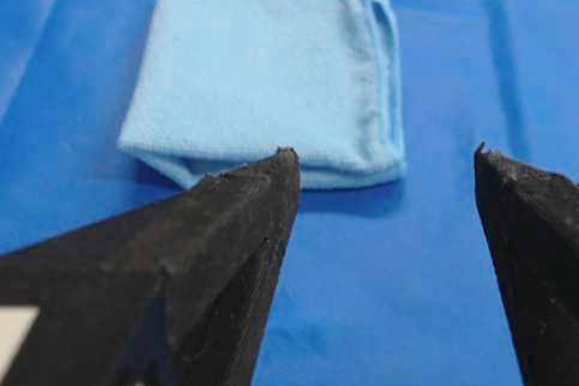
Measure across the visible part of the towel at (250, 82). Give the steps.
Physical size: about 14.7 cm
Edges: (135, 89), (400, 75)
Apparent size = sqrt((400 - 135)^2 + (89 - 75)^2) = 265 px
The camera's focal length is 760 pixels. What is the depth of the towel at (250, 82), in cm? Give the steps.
Depth = focal length * physical size / apparent size = 760 * 14.7 / 265 = 42.2 cm
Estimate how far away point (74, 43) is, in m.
0.45
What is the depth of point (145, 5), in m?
0.48
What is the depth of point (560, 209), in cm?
11.6
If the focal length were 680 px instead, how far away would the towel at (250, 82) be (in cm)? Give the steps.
Depth = focal length * physical size / apparent size = 680 * 14.7 / 265 = 37.7 cm
